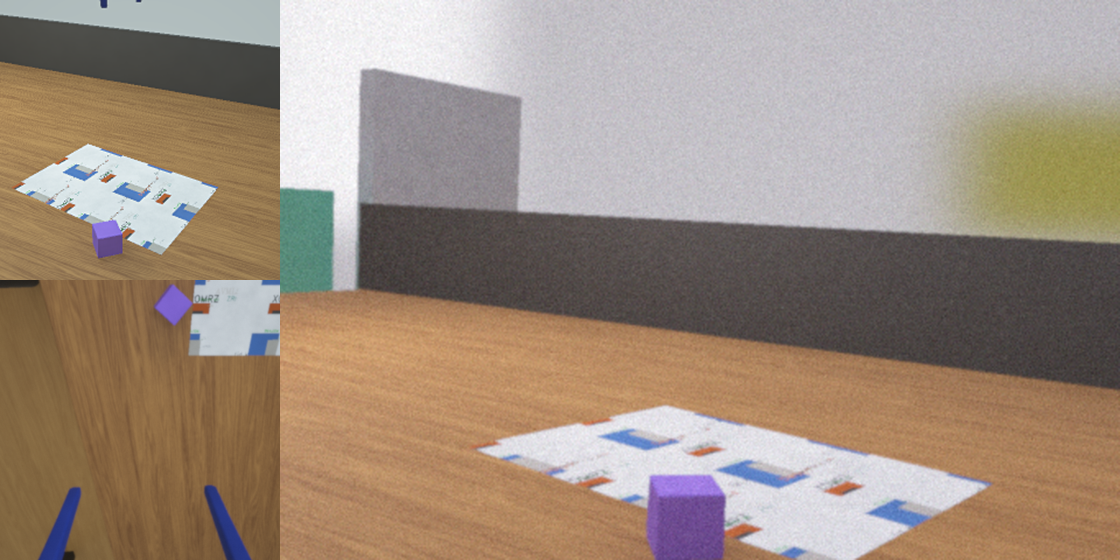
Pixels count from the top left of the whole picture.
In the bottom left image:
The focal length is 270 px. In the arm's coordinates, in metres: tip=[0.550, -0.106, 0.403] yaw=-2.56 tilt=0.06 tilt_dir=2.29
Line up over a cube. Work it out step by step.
Cube: at (173, 304)
Where the gripper would land: (138, 342)
Error right in the image ≈ 0.046 m
Error up in the image ≈ 0.051 m
Image right, in the arm's axes = (cos(yaw), sin(yaw)) = (cos(-2.56), sin(-2.56)) = (-0.836, -0.549)
Image up, in the arm's axes = (-sin(yaw), cos(yaw)) = (0.549, -0.836)
Move = error right · image right + error up · image up = 0.046 · (-0.836, -0.549) + 0.051 · (0.549, -0.836) = (-0.010, -0.068) m
New position = tip + move = (0.550, -0.106) + (-0.010, -0.068) = (0.540, -0.174) m
Length of the move = √((-0.010)² + (-0.068)²) = 0.069 m
Lined up before moving (within 0.02 m)? 0.069 ≥ 0.02, so no
